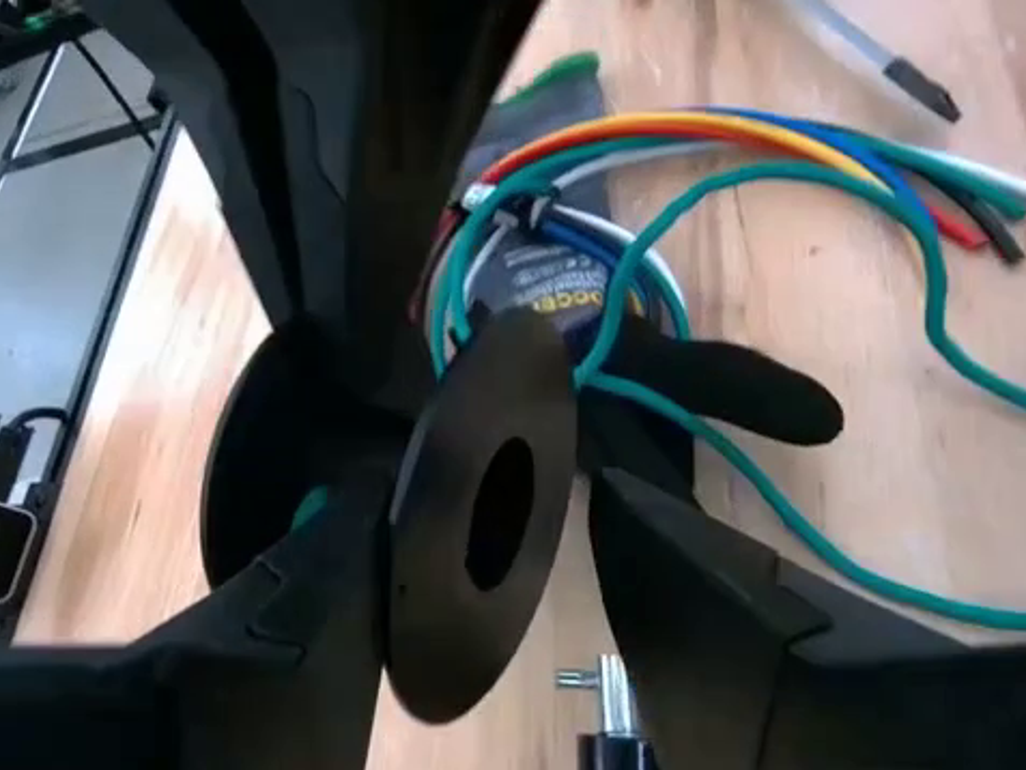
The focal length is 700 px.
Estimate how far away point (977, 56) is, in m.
0.24
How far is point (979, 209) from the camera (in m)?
0.22
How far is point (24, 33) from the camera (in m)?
0.58
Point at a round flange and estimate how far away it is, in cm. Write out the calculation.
Position in the image: (480, 502)
Edges: (426, 718), (528, 309)
Size in pixels = sqrt((528 - 426)**2 + (718 - 309)**2) = 422 px
Actual size ~ 6.4 cm
Distance from the camera = focal length * actual size / size in pixels = 700 * 6.4 / 422 = 10.6 cm
